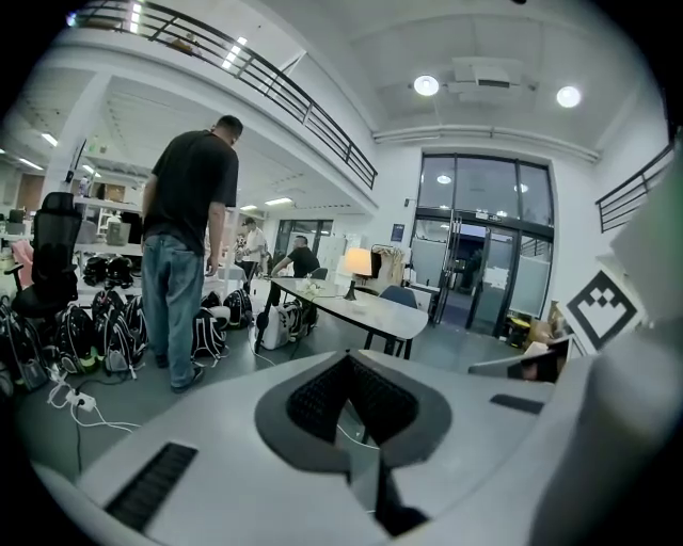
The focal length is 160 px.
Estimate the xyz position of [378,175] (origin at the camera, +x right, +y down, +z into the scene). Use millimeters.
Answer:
(1011, -2791, 4210)

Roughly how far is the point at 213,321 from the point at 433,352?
256.3cm

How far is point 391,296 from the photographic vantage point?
1688 millimetres

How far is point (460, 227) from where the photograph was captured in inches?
114.16

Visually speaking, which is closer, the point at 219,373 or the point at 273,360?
the point at 219,373

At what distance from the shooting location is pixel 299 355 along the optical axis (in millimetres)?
1427

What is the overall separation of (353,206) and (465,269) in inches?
134.26

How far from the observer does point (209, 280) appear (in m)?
1.79

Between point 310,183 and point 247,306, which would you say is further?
point 310,183

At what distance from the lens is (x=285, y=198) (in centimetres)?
390.6

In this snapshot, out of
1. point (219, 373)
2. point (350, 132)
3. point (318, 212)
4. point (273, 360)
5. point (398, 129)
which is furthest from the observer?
point (318, 212)

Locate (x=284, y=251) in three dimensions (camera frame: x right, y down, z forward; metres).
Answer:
(-2.148, -0.749, 5.658)

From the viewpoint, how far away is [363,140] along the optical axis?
11.565 feet

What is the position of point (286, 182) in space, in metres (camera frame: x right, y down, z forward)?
(-1.365, -2.141, 3.479)

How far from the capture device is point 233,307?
151.9 cm

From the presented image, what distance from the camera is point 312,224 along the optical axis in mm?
5445

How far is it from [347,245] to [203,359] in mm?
3816

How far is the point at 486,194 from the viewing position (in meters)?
2.91

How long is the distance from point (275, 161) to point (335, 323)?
125.57 inches

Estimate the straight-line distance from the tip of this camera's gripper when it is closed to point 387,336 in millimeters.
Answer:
654

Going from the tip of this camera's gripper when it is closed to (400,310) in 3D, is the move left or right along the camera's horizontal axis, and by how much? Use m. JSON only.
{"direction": "right", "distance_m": 0.384}

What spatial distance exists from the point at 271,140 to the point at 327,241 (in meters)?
3.00

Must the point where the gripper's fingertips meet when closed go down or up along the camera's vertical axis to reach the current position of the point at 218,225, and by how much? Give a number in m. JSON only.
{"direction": "up", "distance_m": 0.291}

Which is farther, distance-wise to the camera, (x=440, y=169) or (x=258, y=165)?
(x=440, y=169)

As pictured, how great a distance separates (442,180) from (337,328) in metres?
4.35

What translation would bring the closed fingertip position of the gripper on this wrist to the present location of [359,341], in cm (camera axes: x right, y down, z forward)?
(19.4, 84.9, 185.4)

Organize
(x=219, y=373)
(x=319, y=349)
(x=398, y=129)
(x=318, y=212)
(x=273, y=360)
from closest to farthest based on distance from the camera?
(x=219, y=373) < (x=273, y=360) < (x=319, y=349) < (x=398, y=129) < (x=318, y=212)
